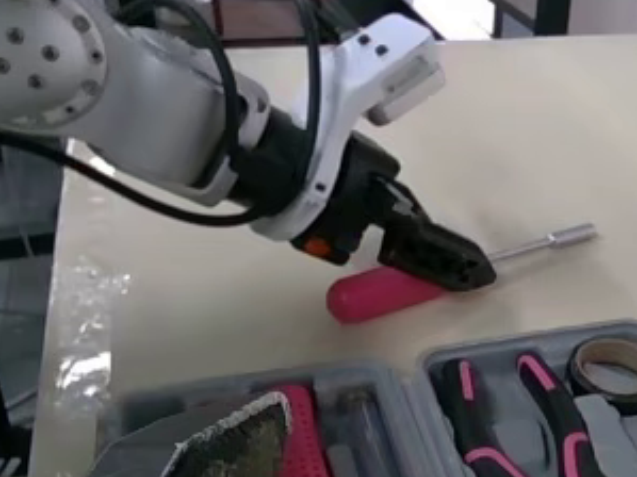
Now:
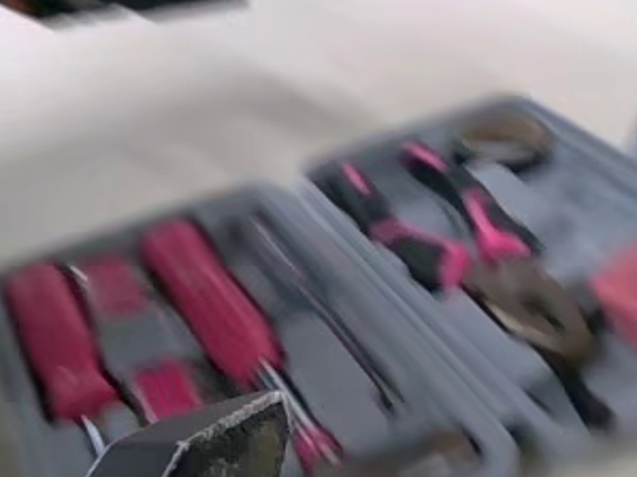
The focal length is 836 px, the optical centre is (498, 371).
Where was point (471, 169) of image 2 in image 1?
[580, 403]
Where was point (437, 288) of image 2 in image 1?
out of view
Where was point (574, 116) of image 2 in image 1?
out of view
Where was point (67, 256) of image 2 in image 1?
[183, 392]
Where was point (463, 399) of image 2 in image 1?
out of view
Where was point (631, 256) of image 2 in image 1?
out of view
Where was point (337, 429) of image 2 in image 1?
out of view
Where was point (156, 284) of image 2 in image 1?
hidden
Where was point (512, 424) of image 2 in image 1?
out of view
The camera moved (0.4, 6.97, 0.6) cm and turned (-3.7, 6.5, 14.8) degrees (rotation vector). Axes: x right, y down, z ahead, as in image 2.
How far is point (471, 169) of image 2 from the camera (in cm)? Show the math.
In image 1: (580, 403)
Lens distortion: small
Without the rotation = (580, 403) rotated by (3.7, -6.5, -14.8) degrees = (484, 340)
Shift in y = 340 - 169 = 171 px
Pixels from centre = 340 - 371 = -31 px
Depth = (focal length * move down - pixels from centre * move ahead) / shift = (836 * 6.97 - (-31) * 0.6) / 171 = (5826.92 - (-18.6)) / 171 = 5845.52 / 171 = 34.2 cm
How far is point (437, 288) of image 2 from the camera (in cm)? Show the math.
In image 1: out of view, so can't triangulate
Depth ~ 29.5 cm
